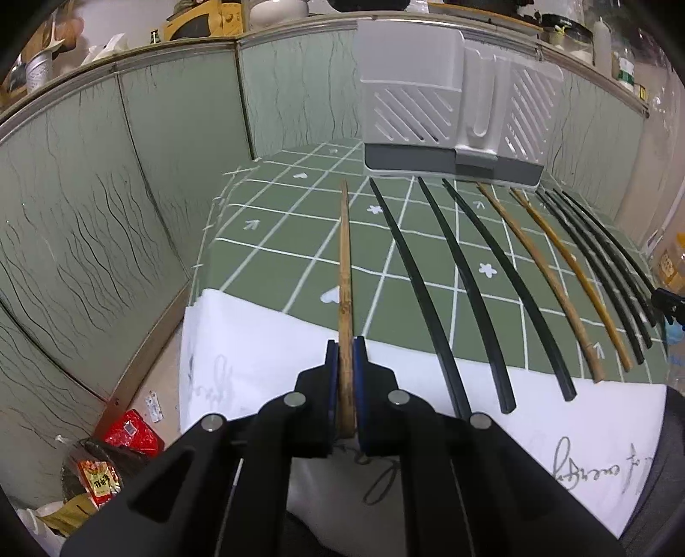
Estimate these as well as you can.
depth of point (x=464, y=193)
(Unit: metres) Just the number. 0.248
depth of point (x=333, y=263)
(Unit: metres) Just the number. 0.179
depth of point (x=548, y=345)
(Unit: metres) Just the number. 0.122
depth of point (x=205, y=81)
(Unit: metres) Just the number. 0.510
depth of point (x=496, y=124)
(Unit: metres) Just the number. 0.214
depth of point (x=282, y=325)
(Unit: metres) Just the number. 0.144
